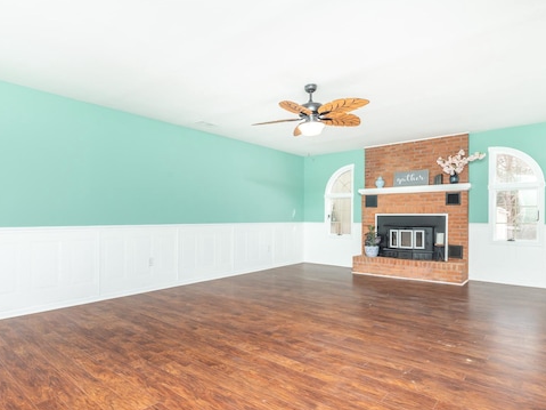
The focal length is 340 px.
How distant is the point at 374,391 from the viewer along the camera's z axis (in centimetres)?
216

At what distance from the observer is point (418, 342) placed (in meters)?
3.04

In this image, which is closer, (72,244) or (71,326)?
(71,326)

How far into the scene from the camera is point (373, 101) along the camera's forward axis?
441 cm

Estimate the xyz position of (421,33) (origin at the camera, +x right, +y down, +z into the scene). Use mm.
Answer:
(1157, -1341, 2863)

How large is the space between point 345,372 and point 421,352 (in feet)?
2.58

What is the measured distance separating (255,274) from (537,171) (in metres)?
4.80

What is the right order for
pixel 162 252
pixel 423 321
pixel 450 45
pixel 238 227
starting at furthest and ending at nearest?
pixel 238 227 → pixel 162 252 → pixel 423 321 → pixel 450 45

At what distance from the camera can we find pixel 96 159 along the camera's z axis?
4.41m

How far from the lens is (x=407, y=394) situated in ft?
6.97

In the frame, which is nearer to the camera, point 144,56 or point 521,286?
point 144,56

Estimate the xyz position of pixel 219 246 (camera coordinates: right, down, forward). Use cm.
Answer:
(-98, 75, 611)

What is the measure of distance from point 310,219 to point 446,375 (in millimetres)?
5839

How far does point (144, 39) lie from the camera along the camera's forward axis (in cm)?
283

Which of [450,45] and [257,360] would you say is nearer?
[257,360]

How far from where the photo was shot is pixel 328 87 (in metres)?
3.88

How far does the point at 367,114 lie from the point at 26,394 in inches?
188

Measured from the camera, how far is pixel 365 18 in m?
2.63

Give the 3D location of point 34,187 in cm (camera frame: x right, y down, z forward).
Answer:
(-277, -20, 382)

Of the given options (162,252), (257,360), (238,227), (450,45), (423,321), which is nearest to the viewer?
(257,360)

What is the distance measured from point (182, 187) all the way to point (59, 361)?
11.1 feet

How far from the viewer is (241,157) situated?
21.9 ft

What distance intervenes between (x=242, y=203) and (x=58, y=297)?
356cm
